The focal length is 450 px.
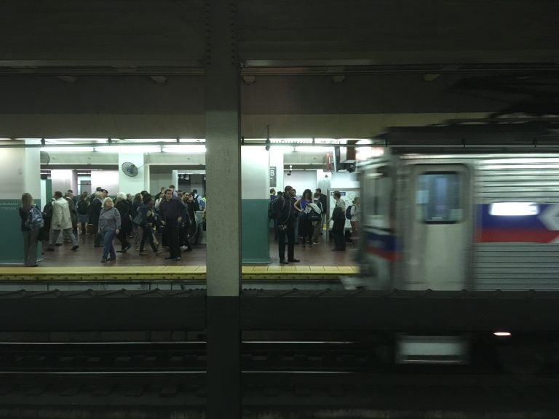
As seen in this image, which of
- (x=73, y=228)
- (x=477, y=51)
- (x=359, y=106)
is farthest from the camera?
(x=73, y=228)

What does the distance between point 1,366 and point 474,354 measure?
233 inches

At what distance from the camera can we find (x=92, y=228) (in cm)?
1839

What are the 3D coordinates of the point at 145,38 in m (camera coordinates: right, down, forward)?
(-1.01, -1.29, 3.36)

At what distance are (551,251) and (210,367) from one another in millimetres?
3888

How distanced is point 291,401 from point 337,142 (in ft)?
24.1

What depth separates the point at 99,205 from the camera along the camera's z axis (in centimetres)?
1494

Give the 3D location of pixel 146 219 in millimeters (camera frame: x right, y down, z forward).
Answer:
(-3679, 272, 12328)

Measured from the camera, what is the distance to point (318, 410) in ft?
14.2

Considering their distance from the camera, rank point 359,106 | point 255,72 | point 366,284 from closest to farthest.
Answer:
point 255,72
point 366,284
point 359,106

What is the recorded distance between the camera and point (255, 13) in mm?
3332

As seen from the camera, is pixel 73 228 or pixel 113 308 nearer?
pixel 113 308

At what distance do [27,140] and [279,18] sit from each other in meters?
9.91

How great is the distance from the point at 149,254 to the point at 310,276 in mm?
5901

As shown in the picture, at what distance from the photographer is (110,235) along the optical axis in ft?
36.2

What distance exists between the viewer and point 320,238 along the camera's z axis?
18.0 meters

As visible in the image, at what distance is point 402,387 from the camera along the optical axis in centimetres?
486

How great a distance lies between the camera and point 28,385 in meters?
4.94

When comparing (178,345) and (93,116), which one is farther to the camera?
(93,116)

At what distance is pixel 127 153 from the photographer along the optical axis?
17.4 meters

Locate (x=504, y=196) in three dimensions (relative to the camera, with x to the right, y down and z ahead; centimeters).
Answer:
(249, -14, 494)

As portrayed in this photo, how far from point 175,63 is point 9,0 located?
1290mm
